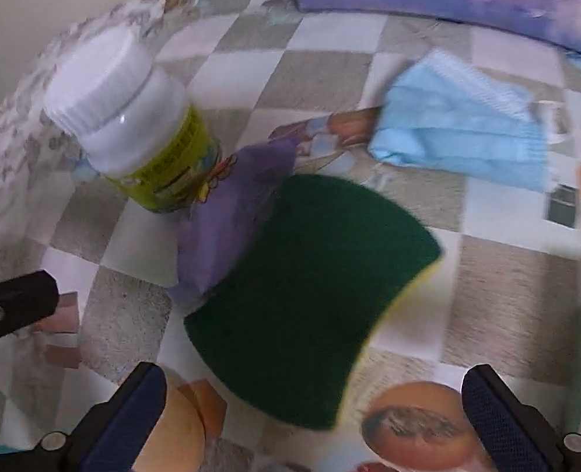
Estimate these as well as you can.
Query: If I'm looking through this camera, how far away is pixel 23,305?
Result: about 103 mm
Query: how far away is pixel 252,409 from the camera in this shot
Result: about 149 mm
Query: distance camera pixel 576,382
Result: about 105 mm
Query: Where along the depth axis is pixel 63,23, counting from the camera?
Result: about 454 mm
